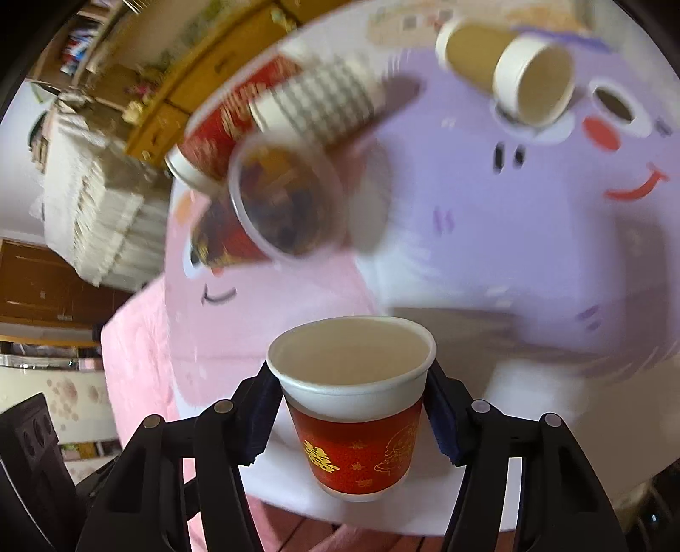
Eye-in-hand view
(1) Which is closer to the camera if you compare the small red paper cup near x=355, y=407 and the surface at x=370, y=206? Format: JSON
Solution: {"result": "small red paper cup near x=355, y=407"}
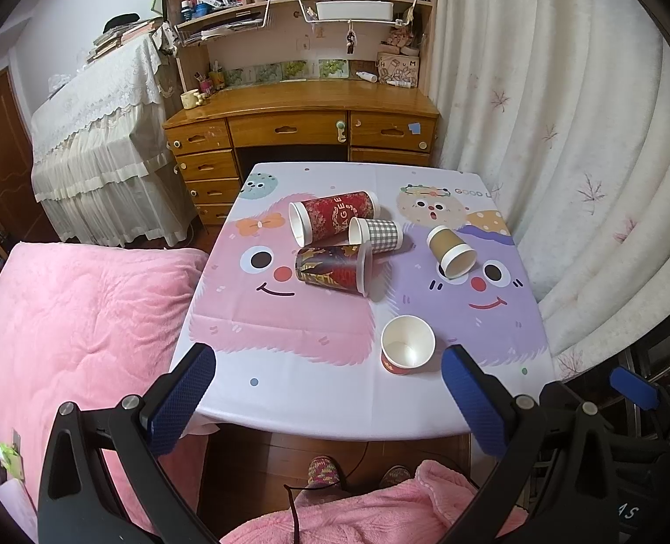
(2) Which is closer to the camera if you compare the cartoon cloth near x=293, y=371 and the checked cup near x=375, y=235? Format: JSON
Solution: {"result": "cartoon cloth"}
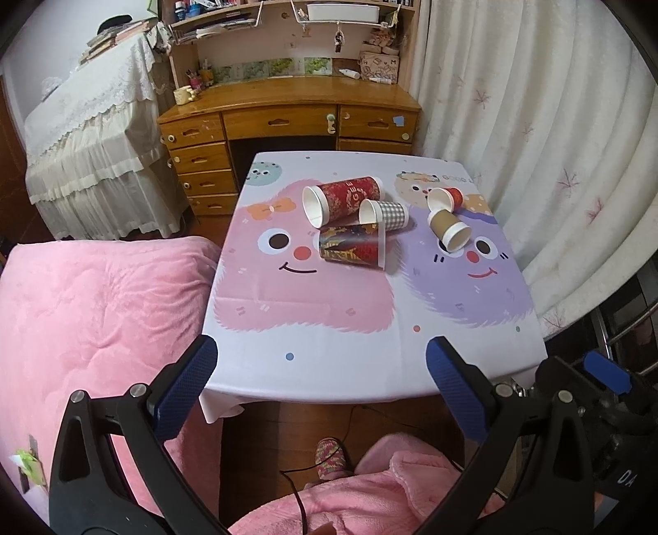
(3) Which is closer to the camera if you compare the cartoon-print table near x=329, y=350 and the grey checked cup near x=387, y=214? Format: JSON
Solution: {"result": "cartoon-print table"}
